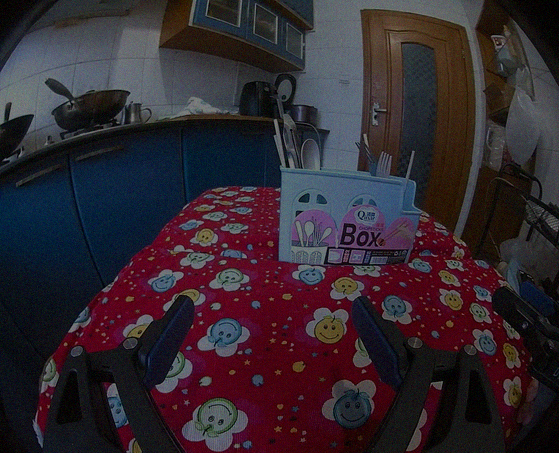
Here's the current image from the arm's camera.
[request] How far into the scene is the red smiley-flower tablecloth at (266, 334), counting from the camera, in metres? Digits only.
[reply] 0.162
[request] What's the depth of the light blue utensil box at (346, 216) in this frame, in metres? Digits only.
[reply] 0.231
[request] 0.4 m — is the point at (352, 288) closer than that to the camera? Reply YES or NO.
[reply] YES
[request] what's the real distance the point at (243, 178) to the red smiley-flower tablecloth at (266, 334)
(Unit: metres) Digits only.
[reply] 0.857
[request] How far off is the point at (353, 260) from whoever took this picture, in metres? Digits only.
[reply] 0.254
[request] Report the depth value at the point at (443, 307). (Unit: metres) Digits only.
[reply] 0.173
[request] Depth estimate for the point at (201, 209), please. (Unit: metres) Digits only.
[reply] 0.385
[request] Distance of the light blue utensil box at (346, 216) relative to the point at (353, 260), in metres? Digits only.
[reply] 0.059
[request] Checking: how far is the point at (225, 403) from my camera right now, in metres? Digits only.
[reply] 0.106
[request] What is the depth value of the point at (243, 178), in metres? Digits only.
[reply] 0.932
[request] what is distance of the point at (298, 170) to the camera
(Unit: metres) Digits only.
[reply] 0.218
